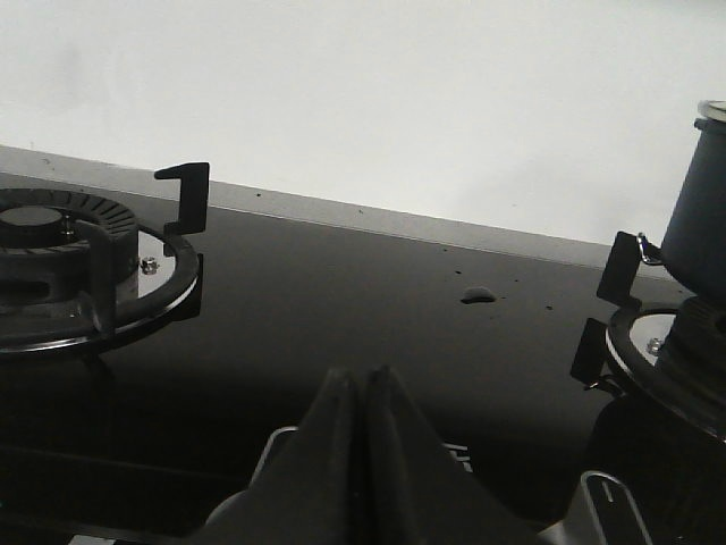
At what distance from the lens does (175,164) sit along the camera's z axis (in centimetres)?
56.6

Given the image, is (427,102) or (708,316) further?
(427,102)

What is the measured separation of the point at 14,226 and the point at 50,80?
0.30 meters

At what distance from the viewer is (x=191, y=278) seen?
0.35 metres

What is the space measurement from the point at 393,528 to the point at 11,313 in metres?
0.27

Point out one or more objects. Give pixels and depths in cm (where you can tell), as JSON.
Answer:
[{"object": "pot", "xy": [698, 215], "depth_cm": 29.5}, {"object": "burner", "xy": [58, 227], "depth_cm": 31.8}, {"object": "glossy black glass cooktop", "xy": [342, 308]}, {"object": "black pan support prong", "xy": [186, 199], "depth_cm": 38.4}]

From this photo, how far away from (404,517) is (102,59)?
1.868 feet

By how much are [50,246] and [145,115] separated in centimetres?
27.3

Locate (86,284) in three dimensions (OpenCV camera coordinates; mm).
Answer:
(-143, 18, 290)

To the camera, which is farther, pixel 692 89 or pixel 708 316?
pixel 692 89

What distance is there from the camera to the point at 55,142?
1.845 feet

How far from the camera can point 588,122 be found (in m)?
0.54

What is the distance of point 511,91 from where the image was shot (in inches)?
20.99

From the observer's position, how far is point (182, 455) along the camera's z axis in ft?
0.72

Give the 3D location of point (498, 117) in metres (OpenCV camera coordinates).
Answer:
(0.130, -0.128, 0.542)

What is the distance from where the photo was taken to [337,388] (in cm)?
10.1

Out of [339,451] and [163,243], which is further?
[163,243]

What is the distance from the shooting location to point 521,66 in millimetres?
525
